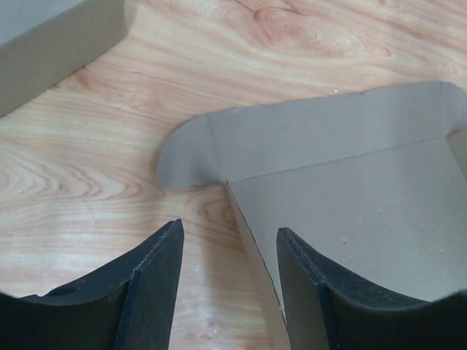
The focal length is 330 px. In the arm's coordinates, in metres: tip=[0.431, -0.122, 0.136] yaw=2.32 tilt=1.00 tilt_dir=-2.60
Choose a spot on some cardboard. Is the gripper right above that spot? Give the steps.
Cardboard: at (26, 37)
Where the gripper would land: (185, 225)
Gap right in the picture ~ -0.104 m
Gap up in the picture ~ 0.102 m
Picture right, in the arm's axes = (cos(yaw), sin(yaw)) = (cos(2.32), sin(2.32)) = (-0.681, 0.732)
Picture up, in the arm's axes = (-sin(yaw), cos(yaw)) = (-0.732, -0.681)
Move = gap right * picture right + gap up * picture up = -0.104 * (-0.681, 0.732) + 0.102 * (-0.732, -0.681) = (-0.004, -0.146) m
Goal = tip + move = (0.431, -0.122) + (-0.004, -0.146) = (0.427, -0.268) m
Length of the move = sqrt((-0.004)**2 + (-0.146)**2) = 0.146 m
Lined up (within 0.02 m)? 0.146 >= 0.02, so no
